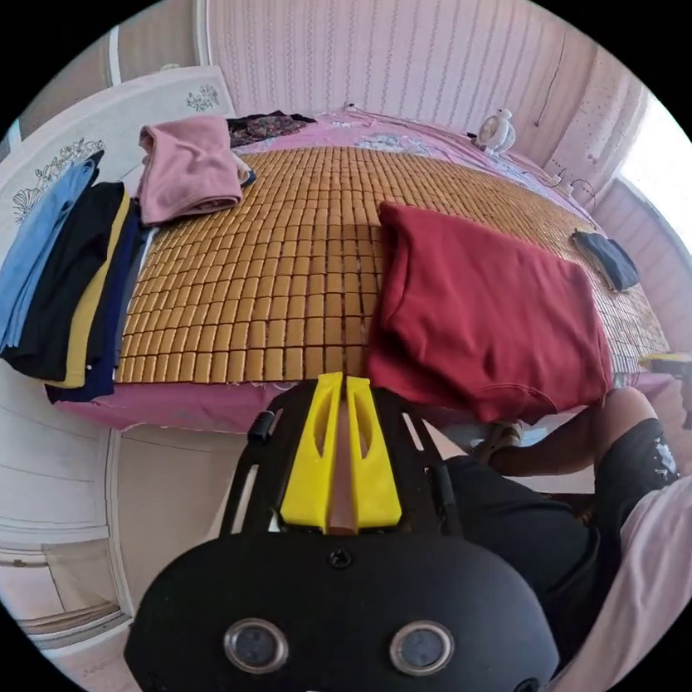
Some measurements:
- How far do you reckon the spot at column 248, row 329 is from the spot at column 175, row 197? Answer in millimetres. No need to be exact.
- Roughly 487 mm.
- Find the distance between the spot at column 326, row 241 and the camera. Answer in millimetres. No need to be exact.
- The camera is 481 mm from the spot at column 326, row 241.
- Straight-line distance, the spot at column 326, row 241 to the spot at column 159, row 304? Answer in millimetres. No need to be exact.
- 379 mm
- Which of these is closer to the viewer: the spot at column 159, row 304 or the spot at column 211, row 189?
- Going with the spot at column 159, row 304.
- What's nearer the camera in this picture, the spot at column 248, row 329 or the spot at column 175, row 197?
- The nearer one is the spot at column 248, row 329.
